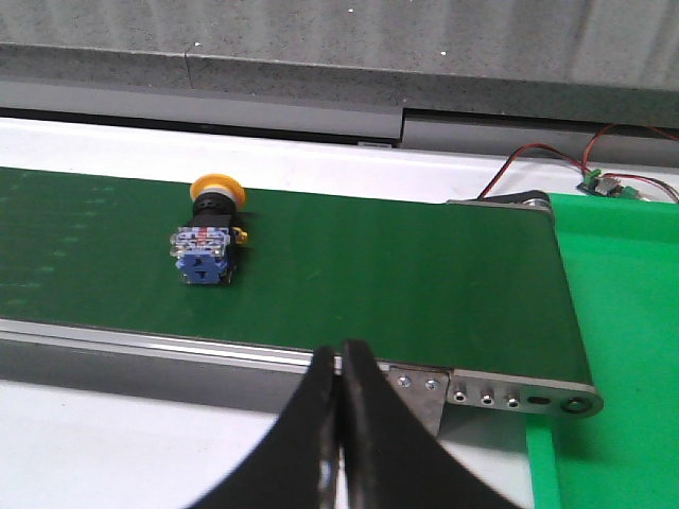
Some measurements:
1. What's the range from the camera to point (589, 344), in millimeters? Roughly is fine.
378
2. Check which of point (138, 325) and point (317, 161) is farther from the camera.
point (317, 161)
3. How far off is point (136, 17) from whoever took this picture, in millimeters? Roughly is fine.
607
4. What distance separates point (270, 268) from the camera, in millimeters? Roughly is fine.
345
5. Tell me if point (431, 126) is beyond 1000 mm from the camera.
No
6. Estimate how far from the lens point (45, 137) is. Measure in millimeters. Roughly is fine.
587
